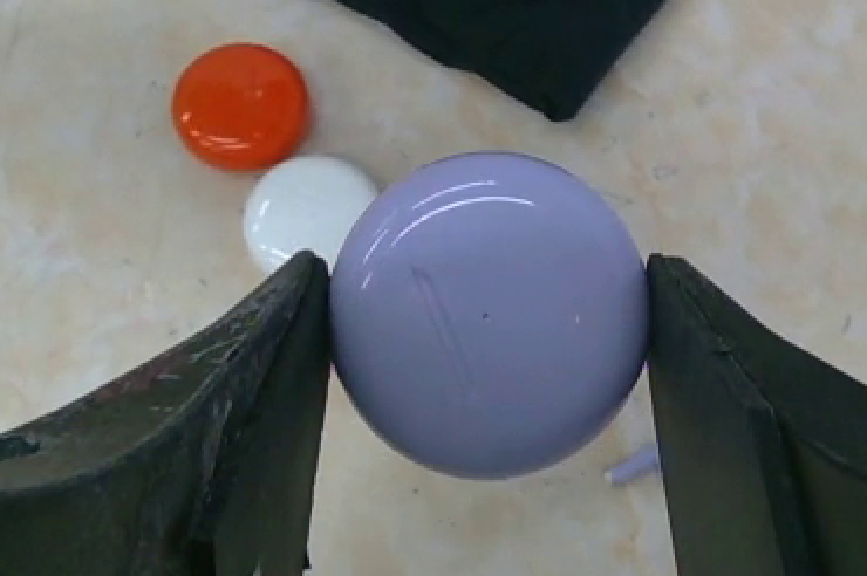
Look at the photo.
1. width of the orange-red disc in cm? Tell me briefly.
The real width of the orange-red disc is roughly 5 centimetres.
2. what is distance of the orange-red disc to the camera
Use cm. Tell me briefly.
Looking through the camera, the orange-red disc is about 33 centimetres away.
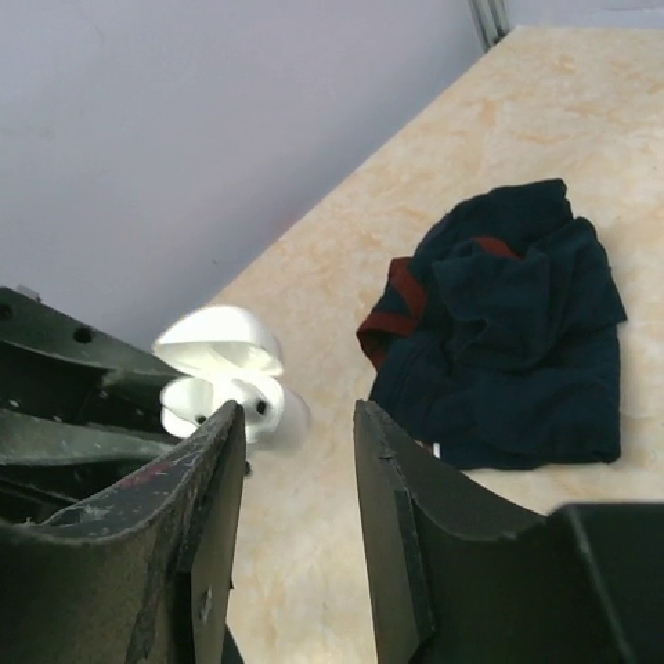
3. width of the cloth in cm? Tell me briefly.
The real width of the cloth is roughly 21 centimetres.
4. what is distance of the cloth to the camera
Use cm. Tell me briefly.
Looking through the camera, the cloth is about 37 centimetres away.
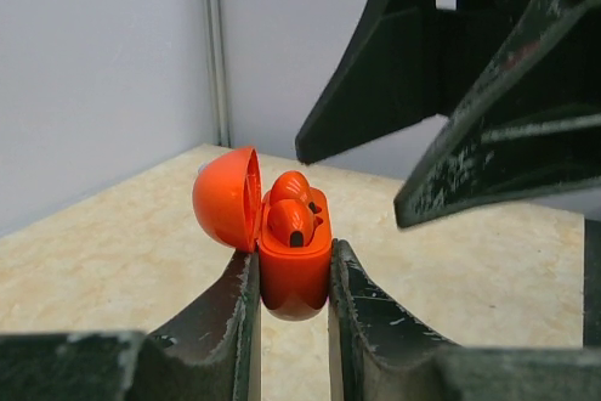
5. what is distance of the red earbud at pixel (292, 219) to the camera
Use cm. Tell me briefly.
Looking through the camera, the red earbud at pixel (292, 219) is about 12 centimetres away.
